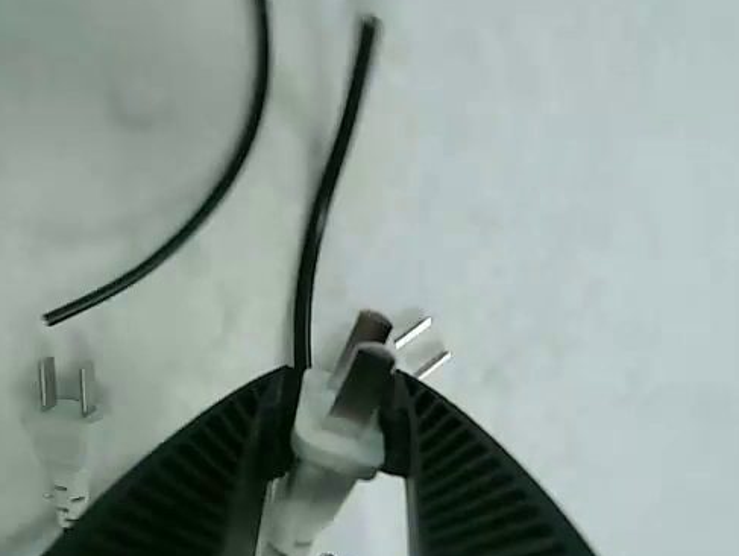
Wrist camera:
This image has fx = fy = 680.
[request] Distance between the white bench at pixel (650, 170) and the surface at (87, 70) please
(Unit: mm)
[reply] 165 mm
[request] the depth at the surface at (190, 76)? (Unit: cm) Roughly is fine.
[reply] 19 cm
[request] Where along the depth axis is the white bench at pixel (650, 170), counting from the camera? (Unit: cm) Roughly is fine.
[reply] 21 cm
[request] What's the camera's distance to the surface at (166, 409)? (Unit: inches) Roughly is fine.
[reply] 8 in
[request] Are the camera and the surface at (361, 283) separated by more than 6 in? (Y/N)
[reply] Y
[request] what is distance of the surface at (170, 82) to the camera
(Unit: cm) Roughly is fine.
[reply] 19 cm
